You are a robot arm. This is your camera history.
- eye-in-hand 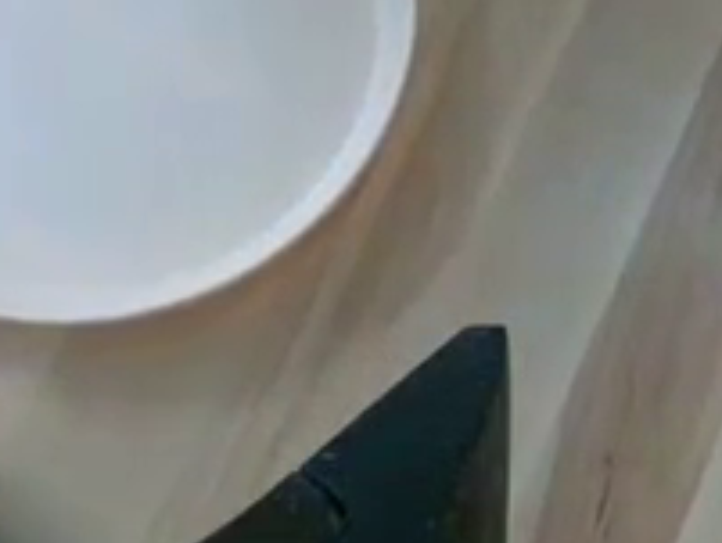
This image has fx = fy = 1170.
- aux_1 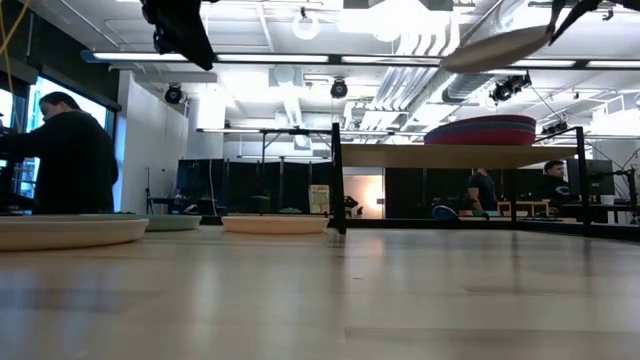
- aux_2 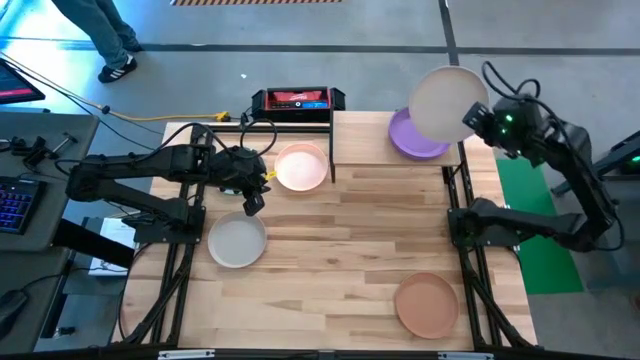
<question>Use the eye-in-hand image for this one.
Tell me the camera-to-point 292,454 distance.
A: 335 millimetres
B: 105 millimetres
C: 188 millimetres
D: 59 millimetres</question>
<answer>A: 335 millimetres</answer>
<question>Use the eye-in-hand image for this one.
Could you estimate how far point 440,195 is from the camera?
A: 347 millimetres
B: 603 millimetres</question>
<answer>A: 347 millimetres</answer>
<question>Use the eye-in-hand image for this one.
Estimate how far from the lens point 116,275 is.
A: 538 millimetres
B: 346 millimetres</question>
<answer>B: 346 millimetres</answer>
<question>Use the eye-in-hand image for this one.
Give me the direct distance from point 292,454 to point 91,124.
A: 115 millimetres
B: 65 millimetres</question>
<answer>A: 115 millimetres</answer>
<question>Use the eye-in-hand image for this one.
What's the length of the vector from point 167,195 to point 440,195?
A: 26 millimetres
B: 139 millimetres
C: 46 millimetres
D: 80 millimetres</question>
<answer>D: 80 millimetres</answer>
